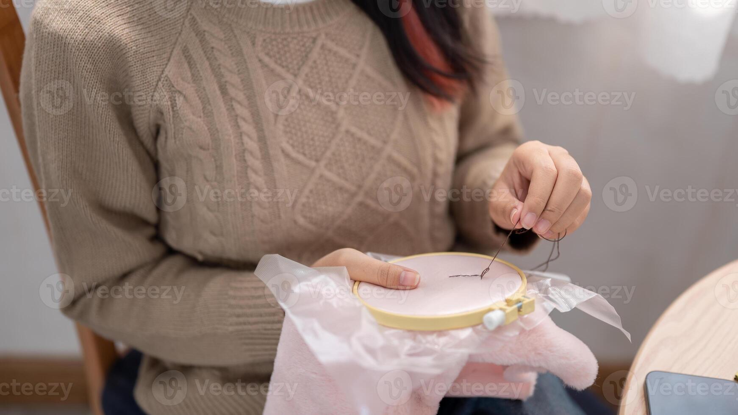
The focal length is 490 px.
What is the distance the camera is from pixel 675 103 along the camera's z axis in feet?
3.40

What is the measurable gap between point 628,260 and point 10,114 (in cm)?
126

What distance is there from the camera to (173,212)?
0.67m

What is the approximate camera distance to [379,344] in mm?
424

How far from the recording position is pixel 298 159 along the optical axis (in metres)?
0.65

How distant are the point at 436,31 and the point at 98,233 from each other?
54 cm

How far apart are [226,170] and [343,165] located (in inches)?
6.1

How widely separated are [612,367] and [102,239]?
1.28 m

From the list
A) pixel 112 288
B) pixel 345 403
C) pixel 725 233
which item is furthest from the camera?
pixel 725 233

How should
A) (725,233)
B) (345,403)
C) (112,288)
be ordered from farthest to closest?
(725,233)
(112,288)
(345,403)

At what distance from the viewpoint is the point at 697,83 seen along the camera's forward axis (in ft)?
3.28

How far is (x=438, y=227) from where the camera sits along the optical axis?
31.3 inches

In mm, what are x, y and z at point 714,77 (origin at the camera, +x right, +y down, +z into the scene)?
(705, -266, 1004)

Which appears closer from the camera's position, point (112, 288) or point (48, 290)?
point (112, 288)

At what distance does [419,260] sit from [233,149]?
276 mm

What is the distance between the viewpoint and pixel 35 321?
1243mm

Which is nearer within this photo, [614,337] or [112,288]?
[112,288]

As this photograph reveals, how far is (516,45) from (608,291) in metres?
0.67

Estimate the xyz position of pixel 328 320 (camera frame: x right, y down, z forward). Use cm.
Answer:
(-4, 10, 45)

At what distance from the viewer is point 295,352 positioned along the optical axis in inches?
18.7

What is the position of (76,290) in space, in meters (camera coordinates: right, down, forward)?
(-0.38, 0.11, 0.64)

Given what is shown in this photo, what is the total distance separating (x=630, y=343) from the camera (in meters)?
1.31

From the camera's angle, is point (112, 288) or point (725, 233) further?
point (725, 233)
